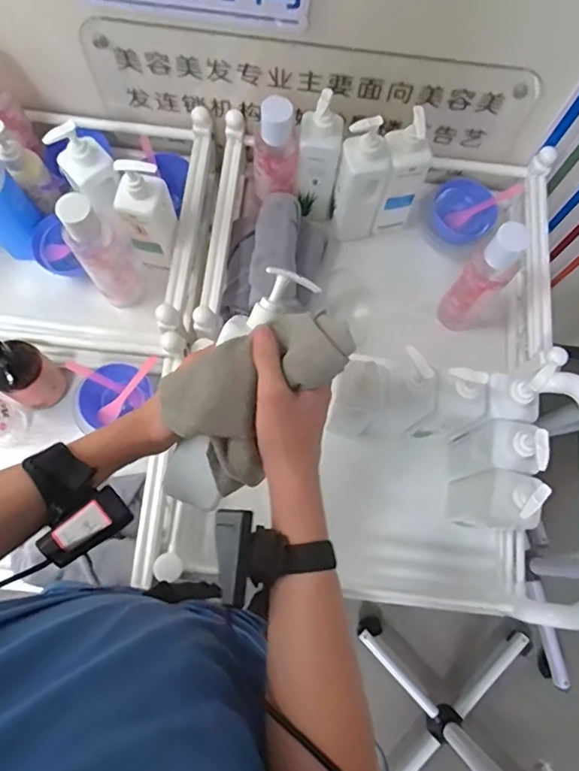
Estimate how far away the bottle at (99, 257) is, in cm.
73.9
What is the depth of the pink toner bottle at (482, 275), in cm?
75.9
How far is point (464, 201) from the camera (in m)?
0.822
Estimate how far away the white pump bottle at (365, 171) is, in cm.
78.1
